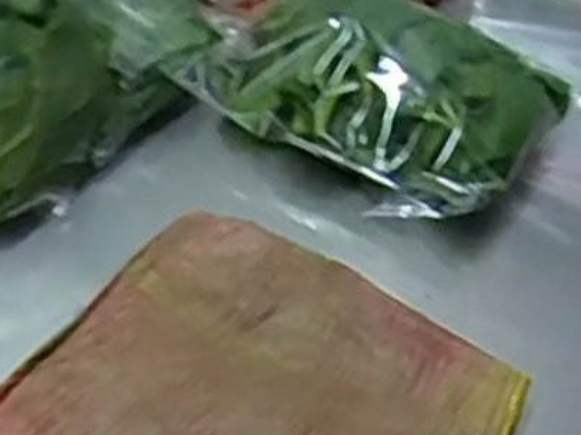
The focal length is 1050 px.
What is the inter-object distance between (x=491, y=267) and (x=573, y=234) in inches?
2.93

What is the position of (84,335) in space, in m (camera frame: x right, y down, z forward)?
(-0.127, 0.073, 0.651)

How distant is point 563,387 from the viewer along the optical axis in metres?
0.644

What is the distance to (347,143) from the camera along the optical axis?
2.521 feet

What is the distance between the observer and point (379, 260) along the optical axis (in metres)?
0.790

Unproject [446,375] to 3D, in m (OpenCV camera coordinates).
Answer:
(0.095, 0.097, 0.636)

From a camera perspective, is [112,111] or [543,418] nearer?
[543,418]

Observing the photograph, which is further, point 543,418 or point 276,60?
point 276,60

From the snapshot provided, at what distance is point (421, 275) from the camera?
77.2 centimetres

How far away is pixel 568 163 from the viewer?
803mm

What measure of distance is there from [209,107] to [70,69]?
113mm

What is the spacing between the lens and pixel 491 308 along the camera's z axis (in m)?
0.723

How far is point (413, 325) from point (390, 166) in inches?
5.51

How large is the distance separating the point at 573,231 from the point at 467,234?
8.4 cm

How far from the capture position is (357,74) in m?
0.769

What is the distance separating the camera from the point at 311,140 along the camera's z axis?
0.755 m

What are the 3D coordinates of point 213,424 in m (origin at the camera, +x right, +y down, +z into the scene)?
(-0.044, 0.117, 0.590)

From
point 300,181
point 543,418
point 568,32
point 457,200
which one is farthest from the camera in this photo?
point 568,32

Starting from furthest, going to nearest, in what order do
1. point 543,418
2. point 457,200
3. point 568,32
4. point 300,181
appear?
point 568,32, point 300,181, point 457,200, point 543,418

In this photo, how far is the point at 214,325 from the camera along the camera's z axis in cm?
66.2

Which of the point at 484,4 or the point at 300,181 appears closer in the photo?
the point at 300,181

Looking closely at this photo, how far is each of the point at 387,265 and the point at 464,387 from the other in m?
0.179

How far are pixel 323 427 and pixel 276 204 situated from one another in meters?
0.258
